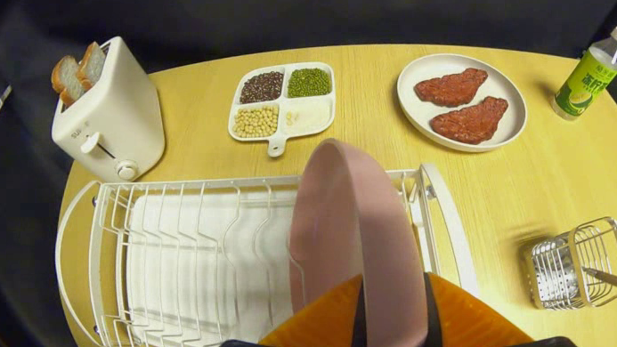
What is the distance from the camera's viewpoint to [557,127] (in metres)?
0.335

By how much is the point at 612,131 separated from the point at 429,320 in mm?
566

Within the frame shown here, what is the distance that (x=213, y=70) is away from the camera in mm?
508

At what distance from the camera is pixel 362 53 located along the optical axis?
471 millimetres

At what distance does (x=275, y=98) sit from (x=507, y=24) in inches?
21.72

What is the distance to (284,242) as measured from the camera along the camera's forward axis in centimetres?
31.3

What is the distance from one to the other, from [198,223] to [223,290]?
9.6 centimetres

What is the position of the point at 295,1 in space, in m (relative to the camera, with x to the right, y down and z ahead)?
(-0.052, -0.362, 0.461)

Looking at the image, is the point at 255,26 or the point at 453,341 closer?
the point at 453,341

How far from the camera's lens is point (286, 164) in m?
0.374

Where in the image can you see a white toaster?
(110, 118)

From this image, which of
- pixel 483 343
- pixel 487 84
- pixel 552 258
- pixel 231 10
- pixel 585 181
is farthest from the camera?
pixel 231 10

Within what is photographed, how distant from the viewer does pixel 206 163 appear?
1.305 feet

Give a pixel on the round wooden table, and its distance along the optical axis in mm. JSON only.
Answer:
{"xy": [551, 189], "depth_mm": 292}

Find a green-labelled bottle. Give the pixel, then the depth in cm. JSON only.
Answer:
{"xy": [591, 76], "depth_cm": 24.8}

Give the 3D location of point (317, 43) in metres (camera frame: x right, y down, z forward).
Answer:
(0.002, -0.306, 0.553)

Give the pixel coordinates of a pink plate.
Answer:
(346, 232)

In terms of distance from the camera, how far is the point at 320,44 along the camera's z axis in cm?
55.4

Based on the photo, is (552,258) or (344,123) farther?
(344,123)

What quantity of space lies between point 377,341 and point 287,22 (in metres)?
0.591

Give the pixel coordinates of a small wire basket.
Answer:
(578,264)

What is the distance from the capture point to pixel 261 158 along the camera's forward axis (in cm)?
38.4

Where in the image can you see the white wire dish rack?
(176, 259)
